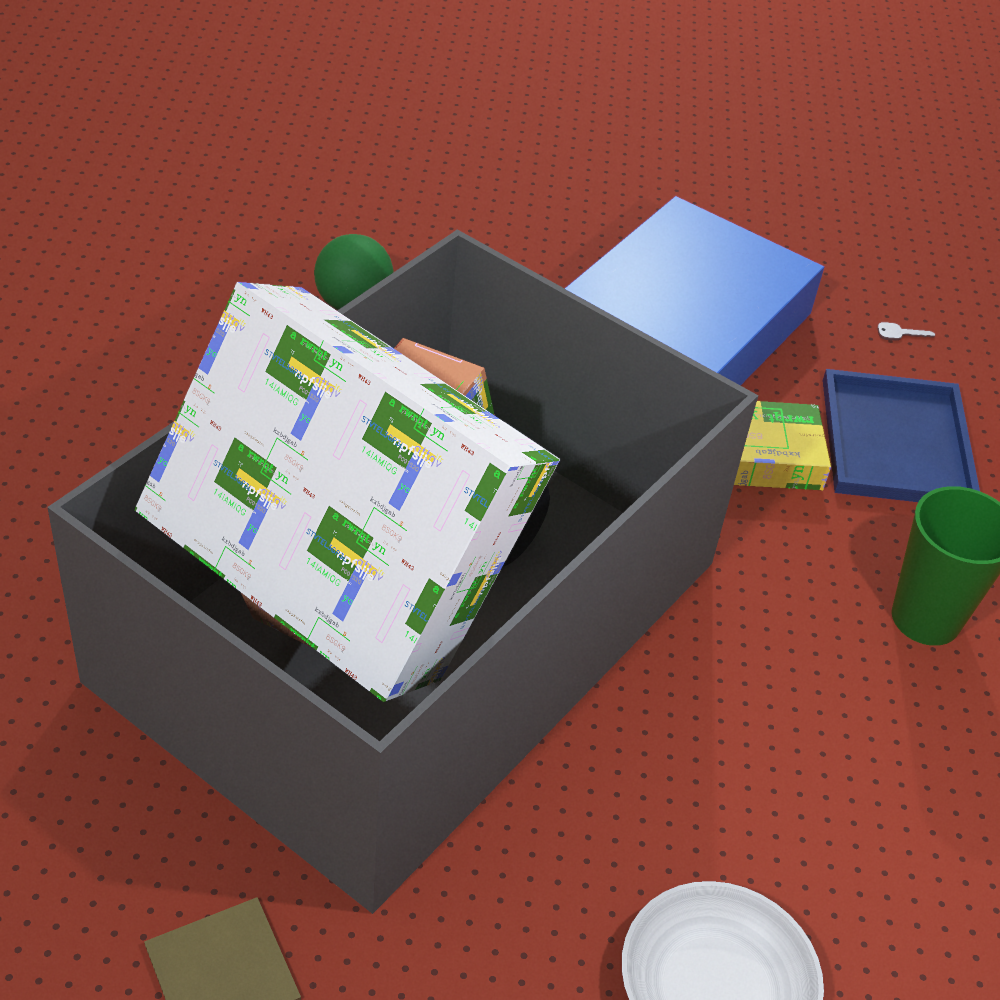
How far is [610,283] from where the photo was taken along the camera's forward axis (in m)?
1.286

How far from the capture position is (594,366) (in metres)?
1.105

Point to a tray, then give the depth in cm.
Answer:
(896, 435), 126.0 cm

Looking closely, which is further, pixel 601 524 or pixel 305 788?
pixel 601 524

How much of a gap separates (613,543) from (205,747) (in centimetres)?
28.1

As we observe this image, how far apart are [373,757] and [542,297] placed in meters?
0.412

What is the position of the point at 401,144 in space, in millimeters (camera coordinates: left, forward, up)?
(96, 1496, 345)

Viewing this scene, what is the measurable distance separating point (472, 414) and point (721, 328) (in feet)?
1.480

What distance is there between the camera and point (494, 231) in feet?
4.631

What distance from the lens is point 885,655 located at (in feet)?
3.616

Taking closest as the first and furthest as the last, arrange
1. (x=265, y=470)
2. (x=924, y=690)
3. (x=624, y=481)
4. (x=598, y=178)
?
(x=265, y=470), (x=924, y=690), (x=624, y=481), (x=598, y=178)

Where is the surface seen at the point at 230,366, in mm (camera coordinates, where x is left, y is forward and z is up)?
(154, 881, 76)

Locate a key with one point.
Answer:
(897, 332)

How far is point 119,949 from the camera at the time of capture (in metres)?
0.900

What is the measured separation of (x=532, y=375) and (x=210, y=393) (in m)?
0.328

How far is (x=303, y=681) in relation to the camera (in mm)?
1040

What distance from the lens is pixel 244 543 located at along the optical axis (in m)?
0.886

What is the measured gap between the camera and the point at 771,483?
47.51 inches

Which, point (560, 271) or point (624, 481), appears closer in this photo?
point (624, 481)
